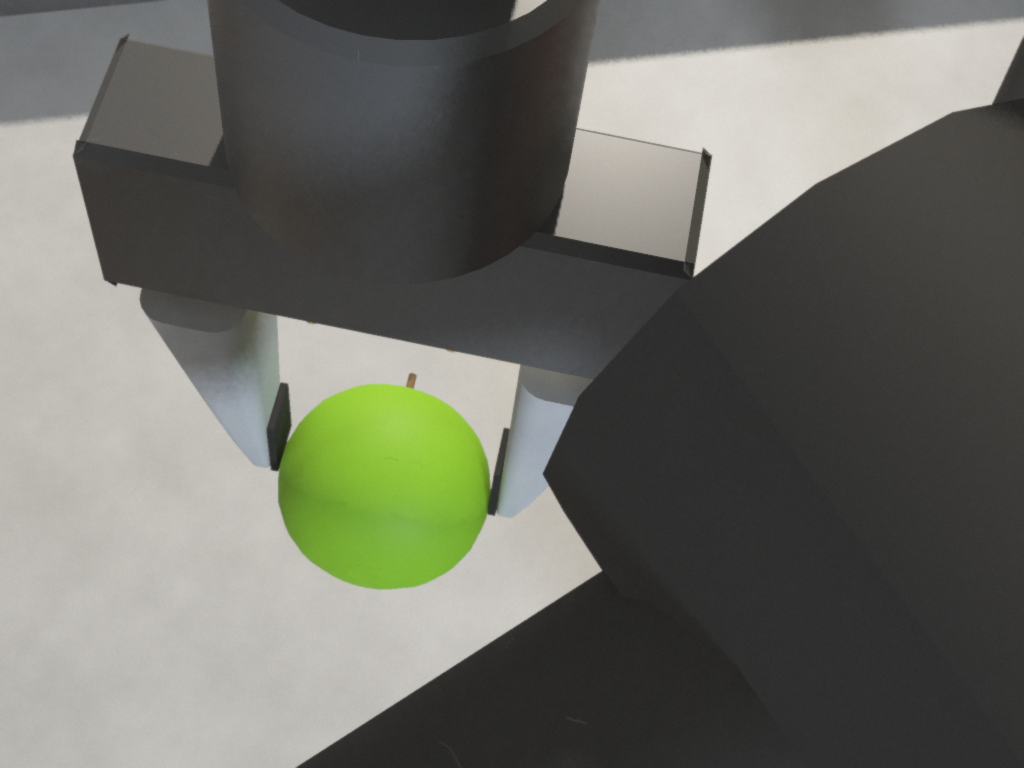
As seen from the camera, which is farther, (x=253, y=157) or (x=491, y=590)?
(x=491, y=590)

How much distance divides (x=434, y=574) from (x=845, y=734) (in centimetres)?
26.6

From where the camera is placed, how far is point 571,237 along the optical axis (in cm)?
33.7

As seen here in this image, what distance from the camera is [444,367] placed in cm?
88.3

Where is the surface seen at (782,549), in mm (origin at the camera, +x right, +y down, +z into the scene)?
(36, 22, 213)

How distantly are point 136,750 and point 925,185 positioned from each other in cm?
65.4

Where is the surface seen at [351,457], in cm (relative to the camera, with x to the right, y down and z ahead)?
(-4.5, 2.0, 44.8)

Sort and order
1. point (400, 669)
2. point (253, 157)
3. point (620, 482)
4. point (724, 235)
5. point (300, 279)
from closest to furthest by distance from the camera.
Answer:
1. point (620, 482)
2. point (253, 157)
3. point (300, 279)
4. point (400, 669)
5. point (724, 235)

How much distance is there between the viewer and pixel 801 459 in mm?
210

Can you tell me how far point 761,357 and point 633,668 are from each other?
5.1 cm

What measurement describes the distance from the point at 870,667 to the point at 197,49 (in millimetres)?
837

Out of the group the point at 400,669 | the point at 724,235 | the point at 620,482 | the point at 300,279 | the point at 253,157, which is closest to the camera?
the point at 620,482

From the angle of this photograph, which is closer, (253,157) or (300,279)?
(253,157)

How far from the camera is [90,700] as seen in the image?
0.800 m

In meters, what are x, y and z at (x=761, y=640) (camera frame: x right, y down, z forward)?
(0.034, 0.034, 0.217)

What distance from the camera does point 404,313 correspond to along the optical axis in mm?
369

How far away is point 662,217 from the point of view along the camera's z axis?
13.44 inches

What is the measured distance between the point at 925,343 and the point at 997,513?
0.077ft

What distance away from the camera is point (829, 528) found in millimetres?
208

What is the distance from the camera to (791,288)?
21.5 cm

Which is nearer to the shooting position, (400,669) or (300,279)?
(300,279)

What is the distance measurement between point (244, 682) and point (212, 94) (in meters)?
0.509

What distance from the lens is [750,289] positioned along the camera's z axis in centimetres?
21.7
